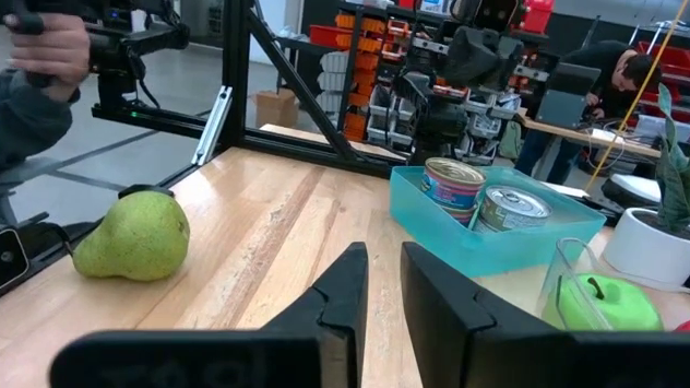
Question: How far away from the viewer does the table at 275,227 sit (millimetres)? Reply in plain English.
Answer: In this image, the depth of the table at 275,227 is roughly 441mm.

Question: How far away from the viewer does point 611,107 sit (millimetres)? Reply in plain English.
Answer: In this image, the depth of point 611,107 is roughly 2028mm.

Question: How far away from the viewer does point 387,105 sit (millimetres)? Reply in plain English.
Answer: In this image, the depth of point 387,105 is roughly 2242mm.

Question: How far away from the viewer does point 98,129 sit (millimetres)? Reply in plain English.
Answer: In this image, the depth of point 98,129 is roughly 2820mm.

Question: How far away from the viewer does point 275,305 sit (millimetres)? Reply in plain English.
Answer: In this image, the depth of point 275,305 is roughly 324mm.

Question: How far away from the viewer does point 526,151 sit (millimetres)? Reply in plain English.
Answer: In this image, the depth of point 526,151 is roughly 2420mm.

